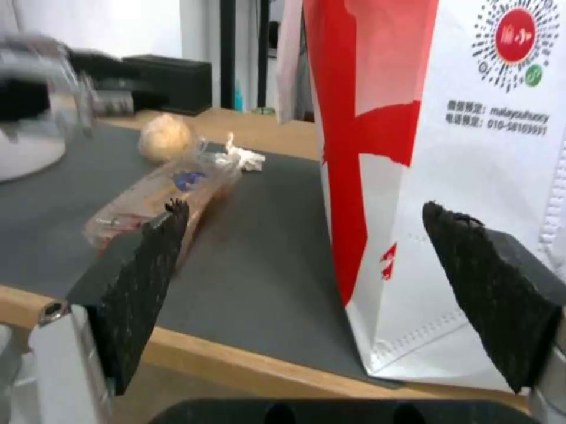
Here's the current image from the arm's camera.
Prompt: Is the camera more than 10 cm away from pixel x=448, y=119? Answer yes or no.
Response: Yes.

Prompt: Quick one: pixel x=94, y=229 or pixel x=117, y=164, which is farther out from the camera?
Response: It's pixel x=117, y=164.

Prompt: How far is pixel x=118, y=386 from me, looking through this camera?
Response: Somewhere near 7.6 cm.

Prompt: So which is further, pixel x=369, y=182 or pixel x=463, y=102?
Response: Pixel x=369, y=182 is the more distant one.

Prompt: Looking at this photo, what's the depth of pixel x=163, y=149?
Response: 47.5 cm or so.

